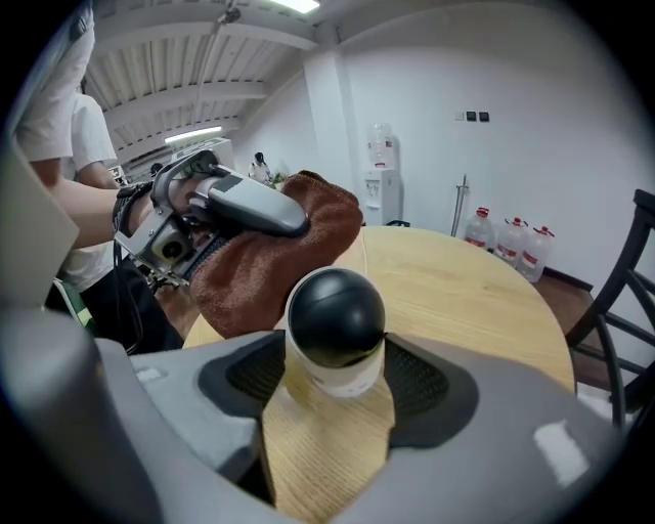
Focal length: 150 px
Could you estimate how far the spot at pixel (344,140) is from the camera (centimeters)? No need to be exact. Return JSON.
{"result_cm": 154}
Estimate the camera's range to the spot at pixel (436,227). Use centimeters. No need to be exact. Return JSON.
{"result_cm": 147}
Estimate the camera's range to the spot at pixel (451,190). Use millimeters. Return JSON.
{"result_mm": 1198}
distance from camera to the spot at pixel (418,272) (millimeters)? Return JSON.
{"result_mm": 244}
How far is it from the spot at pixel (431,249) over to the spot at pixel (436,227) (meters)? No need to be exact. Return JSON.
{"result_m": 1.54}
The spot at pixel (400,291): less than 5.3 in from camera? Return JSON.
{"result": false}
